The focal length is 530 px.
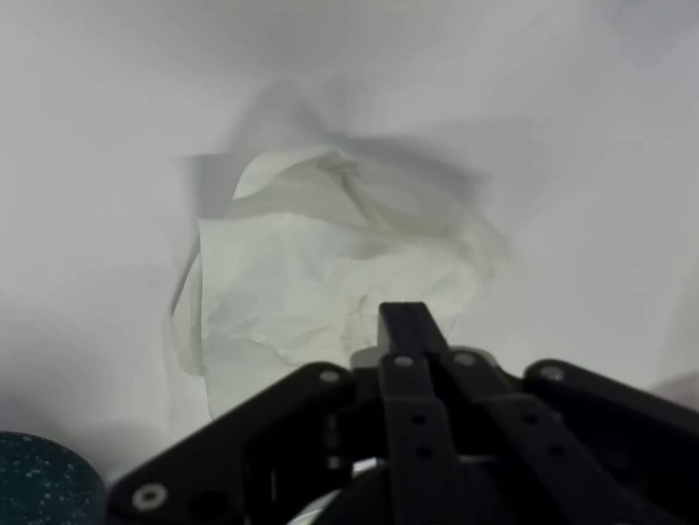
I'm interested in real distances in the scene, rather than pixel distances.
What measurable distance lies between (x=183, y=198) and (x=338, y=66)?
7.8 cm

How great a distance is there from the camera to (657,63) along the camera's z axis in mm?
229

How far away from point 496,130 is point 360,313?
0.094 metres

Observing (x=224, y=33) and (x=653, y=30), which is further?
(x=653, y=30)

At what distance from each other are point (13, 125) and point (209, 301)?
9.5cm

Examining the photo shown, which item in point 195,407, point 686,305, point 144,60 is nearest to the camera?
point 144,60

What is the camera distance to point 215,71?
0.190m

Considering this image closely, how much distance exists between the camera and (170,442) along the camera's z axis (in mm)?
253

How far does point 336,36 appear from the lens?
195mm

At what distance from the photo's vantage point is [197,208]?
208mm

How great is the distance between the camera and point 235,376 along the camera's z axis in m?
0.229

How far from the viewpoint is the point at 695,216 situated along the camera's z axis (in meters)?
0.266

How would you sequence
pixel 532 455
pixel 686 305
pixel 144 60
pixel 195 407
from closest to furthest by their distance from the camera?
1. pixel 532 455
2. pixel 144 60
3. pixel 195 407
4. pixel 686 305

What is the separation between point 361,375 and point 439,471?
0.050 meters

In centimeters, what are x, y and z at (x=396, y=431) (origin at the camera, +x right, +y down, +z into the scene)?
(0.8, 3.0, 9.5)

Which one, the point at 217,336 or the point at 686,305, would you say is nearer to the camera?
the point at 217,336

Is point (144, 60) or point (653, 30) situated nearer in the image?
point (144, 60)

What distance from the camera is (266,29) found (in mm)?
189

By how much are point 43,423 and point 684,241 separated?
1.027 feet

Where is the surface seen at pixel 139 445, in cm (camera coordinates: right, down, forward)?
(-10.1, 8.8, 24.9)

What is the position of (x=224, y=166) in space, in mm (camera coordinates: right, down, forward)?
(-49, -37, 204)

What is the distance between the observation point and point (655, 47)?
0.741 feet

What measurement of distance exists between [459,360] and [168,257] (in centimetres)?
13.3
